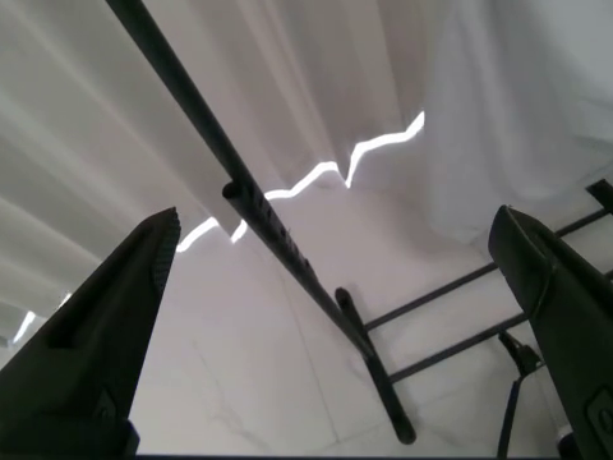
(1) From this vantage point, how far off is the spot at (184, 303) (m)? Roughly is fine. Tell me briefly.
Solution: 1.3 m.
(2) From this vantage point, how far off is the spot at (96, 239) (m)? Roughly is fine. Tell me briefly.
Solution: 1.2 m.
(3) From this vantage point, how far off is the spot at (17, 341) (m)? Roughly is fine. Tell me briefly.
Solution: 1.4 m.
